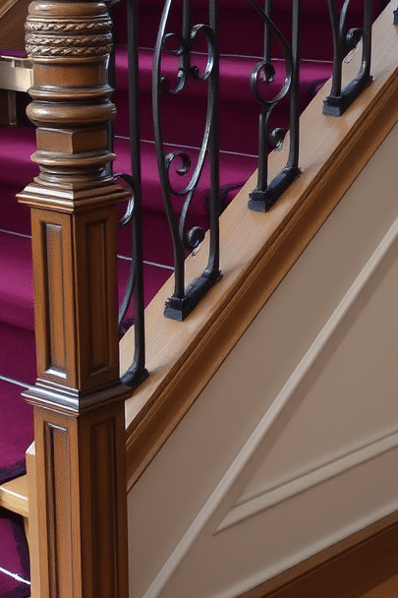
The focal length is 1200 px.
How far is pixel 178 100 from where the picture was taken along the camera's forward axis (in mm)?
2957

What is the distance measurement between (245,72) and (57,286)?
1.27 metres

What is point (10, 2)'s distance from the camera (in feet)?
10.8

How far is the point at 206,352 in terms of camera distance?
6.81 ft

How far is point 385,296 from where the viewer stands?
2.47 metres

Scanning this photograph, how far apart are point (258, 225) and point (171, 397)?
1.20ft

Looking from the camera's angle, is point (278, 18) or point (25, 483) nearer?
point (25, 483)

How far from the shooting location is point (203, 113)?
2.90 meters

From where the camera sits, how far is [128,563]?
6.17 ft

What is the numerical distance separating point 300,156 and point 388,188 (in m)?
0.25

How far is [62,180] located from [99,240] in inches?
3.8

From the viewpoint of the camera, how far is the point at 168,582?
6.92 feet

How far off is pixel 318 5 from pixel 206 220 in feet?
2.25

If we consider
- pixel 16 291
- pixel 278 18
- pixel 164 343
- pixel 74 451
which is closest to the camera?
pixel 74 451

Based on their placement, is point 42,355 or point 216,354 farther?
point 216,354

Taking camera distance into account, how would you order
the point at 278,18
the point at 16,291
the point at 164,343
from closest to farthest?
1. the point at 164,343
2. the point at 16,291
3. the point at 278,18

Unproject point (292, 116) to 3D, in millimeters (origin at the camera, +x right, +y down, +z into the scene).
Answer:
(168, -328, 2149)

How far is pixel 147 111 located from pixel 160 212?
0.46 m

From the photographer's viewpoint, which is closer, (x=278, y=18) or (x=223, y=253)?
(x=223, y=253)

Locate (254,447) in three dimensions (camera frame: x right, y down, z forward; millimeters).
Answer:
(101, 268, 2222)

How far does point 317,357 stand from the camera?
232 centimetres

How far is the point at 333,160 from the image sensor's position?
2228 millimetres

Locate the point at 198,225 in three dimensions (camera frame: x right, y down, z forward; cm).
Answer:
(0, -15, 245)
